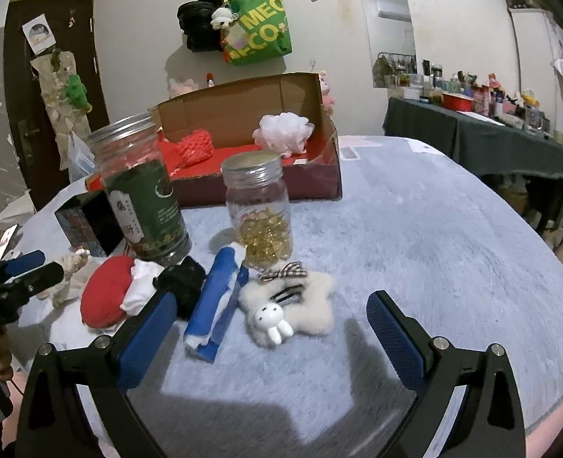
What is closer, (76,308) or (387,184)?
(76,308)

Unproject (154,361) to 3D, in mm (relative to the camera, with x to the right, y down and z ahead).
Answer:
(-75, 80, 111)

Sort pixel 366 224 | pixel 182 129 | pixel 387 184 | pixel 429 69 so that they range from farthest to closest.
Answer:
pixel 429 69 > pixel 182 129 > pixel 387 184 > pixel 366 224

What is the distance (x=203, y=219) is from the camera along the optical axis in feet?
0.791

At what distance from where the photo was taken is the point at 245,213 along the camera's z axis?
6.00 inches

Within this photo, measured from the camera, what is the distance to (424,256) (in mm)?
158

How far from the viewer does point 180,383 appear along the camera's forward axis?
0.328 feet

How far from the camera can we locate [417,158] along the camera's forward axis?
1.081 ft

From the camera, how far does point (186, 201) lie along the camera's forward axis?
0.260 m

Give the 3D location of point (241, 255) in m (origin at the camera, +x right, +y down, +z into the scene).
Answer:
(-0.026, 0.017, 0.155)

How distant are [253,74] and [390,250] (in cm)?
128.4

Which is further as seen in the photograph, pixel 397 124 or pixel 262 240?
pixel 397 124

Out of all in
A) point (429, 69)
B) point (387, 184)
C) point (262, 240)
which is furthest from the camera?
point (429, 69)

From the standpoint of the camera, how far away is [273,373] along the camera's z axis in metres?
0.105

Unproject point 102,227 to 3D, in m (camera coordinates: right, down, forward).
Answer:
(-0.190, -0.001, 0.199)

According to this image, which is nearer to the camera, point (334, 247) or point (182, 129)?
point (334, 247)

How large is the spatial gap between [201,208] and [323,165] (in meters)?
0.143

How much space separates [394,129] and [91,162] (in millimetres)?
1690

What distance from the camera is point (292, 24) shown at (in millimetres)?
907

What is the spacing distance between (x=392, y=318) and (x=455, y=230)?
151 mm

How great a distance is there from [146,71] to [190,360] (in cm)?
161.9

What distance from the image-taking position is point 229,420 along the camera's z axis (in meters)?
0.084

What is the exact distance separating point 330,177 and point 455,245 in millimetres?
135
